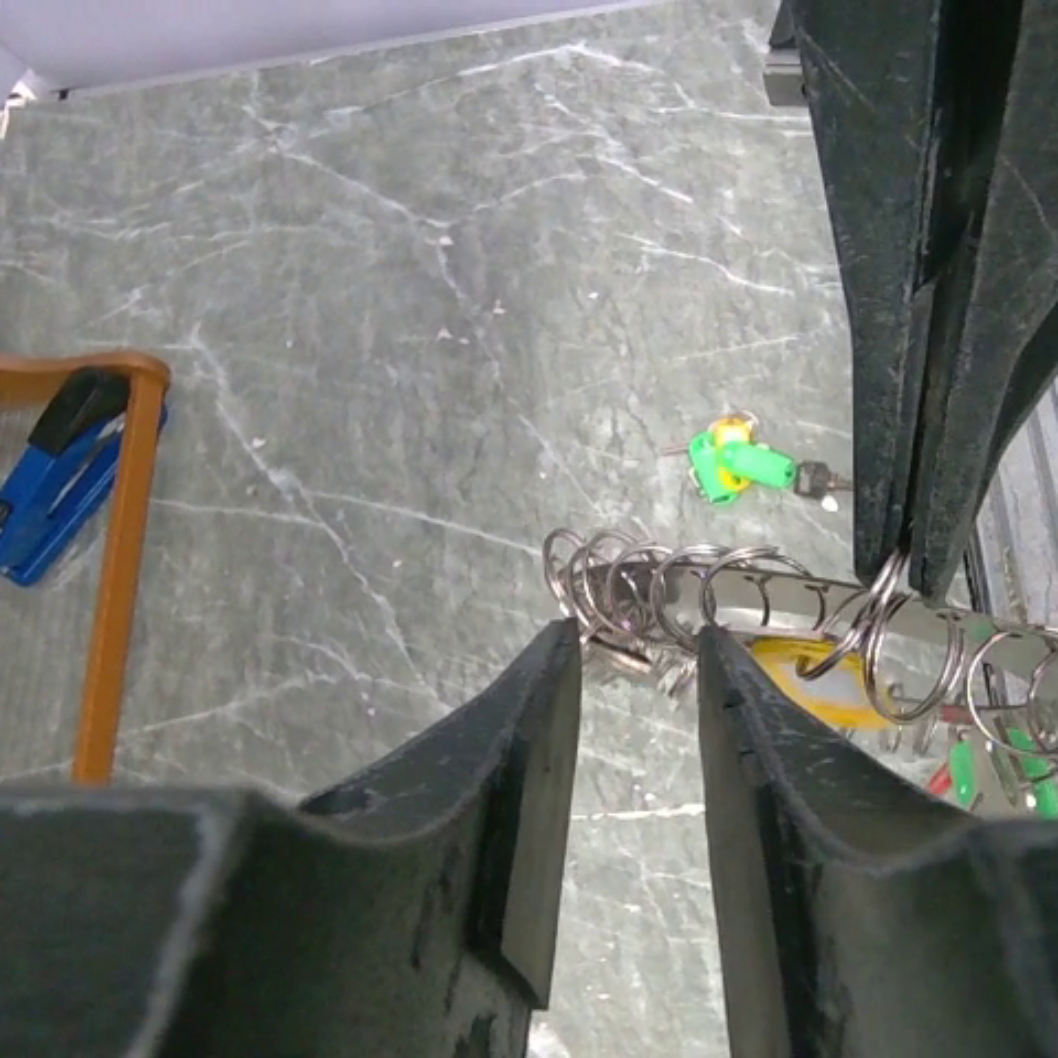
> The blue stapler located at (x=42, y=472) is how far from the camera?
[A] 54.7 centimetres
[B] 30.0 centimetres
[A]
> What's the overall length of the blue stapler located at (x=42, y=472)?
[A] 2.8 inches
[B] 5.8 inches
[B]
